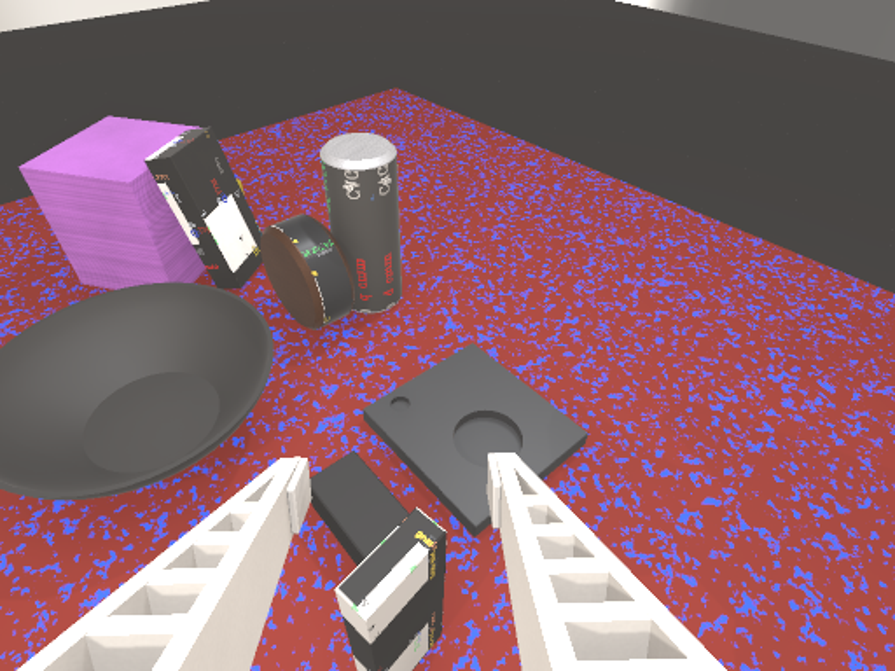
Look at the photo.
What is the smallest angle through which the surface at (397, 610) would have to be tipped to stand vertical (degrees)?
0
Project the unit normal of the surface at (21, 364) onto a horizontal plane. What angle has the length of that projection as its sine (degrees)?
56
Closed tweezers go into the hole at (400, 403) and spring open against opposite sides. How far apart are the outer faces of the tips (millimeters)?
13
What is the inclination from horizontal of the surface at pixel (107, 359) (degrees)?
43
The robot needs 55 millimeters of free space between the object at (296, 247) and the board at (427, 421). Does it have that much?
Yes
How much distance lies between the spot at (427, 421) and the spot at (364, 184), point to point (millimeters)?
165
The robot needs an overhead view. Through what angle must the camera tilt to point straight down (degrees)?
47
